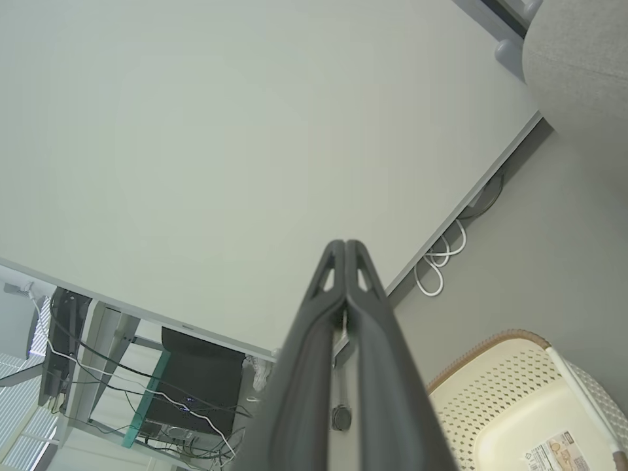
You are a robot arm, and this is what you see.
**Question:** I'd like to know the distance between the surface at [466, 293] and the surface at [602, 96]. Measure in inches. A rough figure will do. Answer in a sentence.
**Answer:** The distance of the surface at [466, 293] from the surface at [602, 96] is about 21 inches.

**Question:** Camera-to-surface at [280, 70] range (inches)? A rough figure will do. Answer in a sentence.
**Answer:** From the viewpoint of this photo, the surface at [280, 70] is 23 inches away.

**Question:** Given the surface at [473, 162] and the surface at [602, 96], return the one farther from the camera. Answer in a sentence.
**Answer:** From the camera's viewpoint, the farther of the surface at [473, 162] and the surface at [602, 96] is the surface at [473, 162].

**Question:** between the surface at [136, 424] and the surface at [466, 293] which is further from camera
Answer in a sentence.
**Answer:** Seen from the camera, of the surface at [136, 424] and the surface at [466, 293] the further one is the surface at [136, 424].

